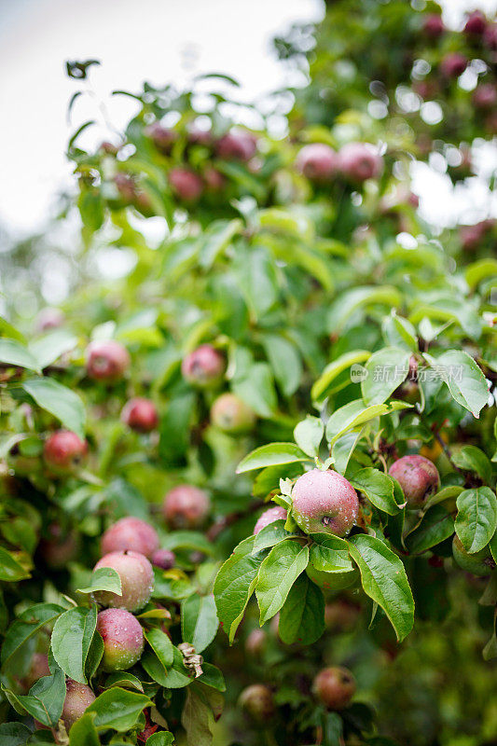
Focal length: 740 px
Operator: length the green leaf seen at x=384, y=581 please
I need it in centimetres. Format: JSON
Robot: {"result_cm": 9.0}
